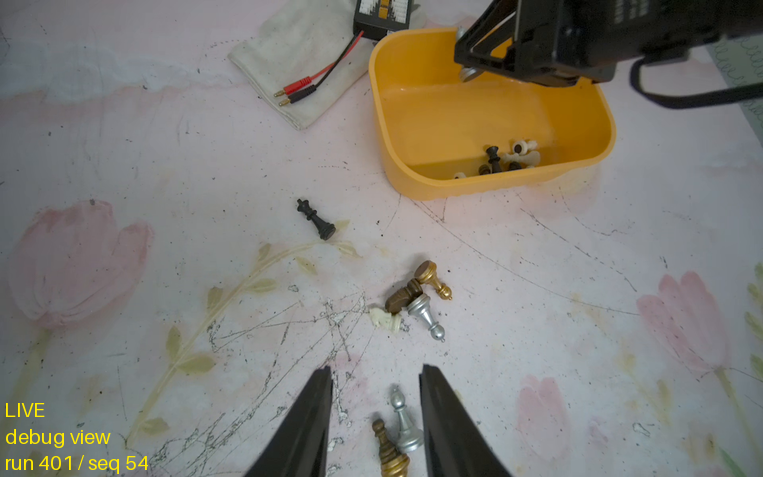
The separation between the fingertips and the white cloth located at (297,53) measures 33.9 cm.
